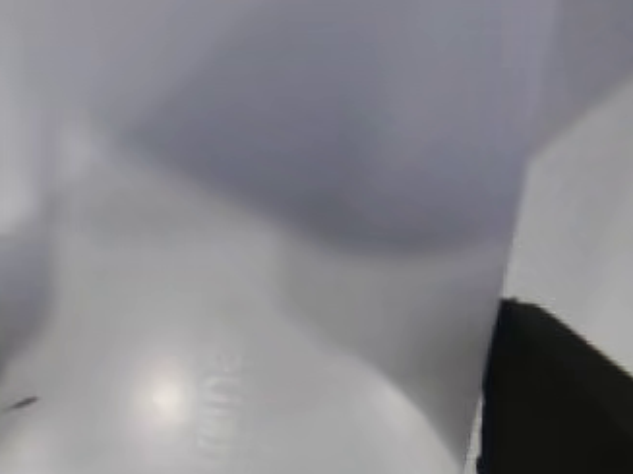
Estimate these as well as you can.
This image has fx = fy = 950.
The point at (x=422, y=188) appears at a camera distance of 10.9 cm.
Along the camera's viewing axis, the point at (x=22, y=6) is 10.1 cm out.
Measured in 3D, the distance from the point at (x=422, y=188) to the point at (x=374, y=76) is 1.4 cm.
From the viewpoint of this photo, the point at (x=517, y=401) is 11.1 cm away.
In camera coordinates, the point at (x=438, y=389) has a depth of 11.9 cm.
